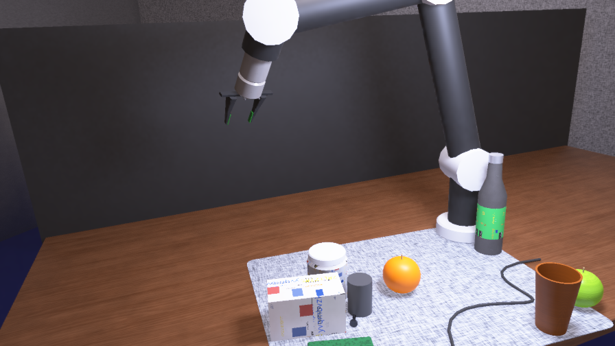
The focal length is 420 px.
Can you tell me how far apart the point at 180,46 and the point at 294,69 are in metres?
0.34

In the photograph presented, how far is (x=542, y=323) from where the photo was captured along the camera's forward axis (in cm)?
71.0

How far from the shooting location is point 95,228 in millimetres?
1224

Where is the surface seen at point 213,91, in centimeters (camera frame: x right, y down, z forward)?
(-27.5, -23.9, 124.2)

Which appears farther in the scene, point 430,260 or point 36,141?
point 36,141

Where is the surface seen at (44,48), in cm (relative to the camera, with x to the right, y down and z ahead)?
(-66.4, -31.4, 106.5)

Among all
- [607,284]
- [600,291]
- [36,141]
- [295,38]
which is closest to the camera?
[600,291]

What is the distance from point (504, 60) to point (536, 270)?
3.677ft

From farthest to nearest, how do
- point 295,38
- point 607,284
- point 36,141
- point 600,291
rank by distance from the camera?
point 295,38 > point 36,141 > point 607,284 > point 600,291

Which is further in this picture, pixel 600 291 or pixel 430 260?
pixel 430 260

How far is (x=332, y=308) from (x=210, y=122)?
74.2 centimetres

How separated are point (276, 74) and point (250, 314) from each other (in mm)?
754

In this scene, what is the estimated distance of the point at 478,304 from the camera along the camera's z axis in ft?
2.58

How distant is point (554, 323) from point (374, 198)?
0.70 metres

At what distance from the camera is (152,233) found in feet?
3.85

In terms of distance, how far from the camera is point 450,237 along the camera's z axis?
1036mm

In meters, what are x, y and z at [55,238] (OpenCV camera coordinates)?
(-0.700, 0.182, 1.176)

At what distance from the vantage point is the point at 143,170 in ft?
4.04

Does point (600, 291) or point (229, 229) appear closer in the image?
point (600, 291)

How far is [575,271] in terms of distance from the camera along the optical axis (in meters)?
0.70

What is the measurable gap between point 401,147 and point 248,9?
93.2cm

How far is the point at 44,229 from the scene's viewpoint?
1178mm

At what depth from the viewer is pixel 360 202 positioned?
4.317 feet
